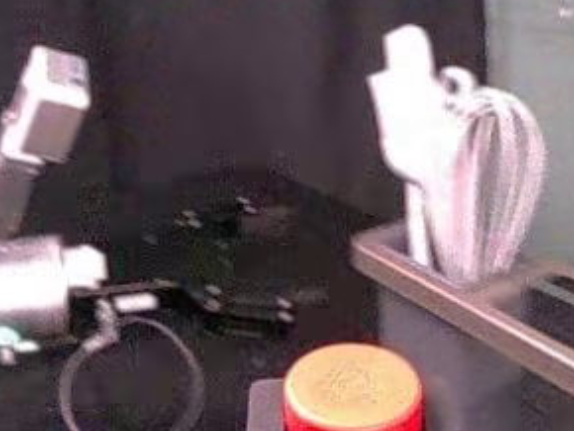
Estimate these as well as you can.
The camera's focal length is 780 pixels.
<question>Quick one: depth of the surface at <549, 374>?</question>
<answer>29.6 cm</answer>
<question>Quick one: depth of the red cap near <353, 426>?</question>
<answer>13.7 cm</answer>
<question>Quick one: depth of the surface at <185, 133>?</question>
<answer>93.9 cm</answer>
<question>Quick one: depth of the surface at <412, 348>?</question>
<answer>38.2 cm</answer>
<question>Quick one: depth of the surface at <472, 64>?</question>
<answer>96.7 cm</answer>
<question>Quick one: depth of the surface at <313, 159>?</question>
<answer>101.7 cm</answer>
